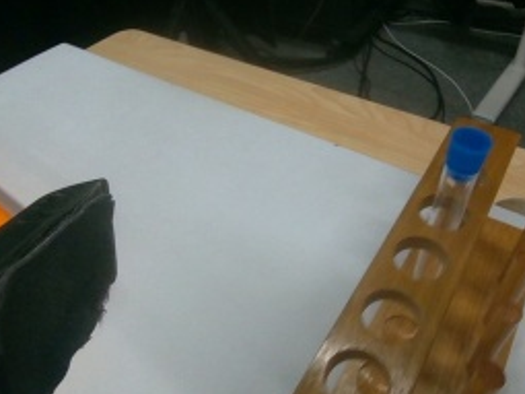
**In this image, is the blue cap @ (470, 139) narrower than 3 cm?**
Yes

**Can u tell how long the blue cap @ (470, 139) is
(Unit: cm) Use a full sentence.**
The object referred to as the blue cap @ (470, 139) is roughly 2.0 cm long.

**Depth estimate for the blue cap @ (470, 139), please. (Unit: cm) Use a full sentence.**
Along the camera's viewing axis, the blue cap @ (470, 139) is 18.2 cm out.

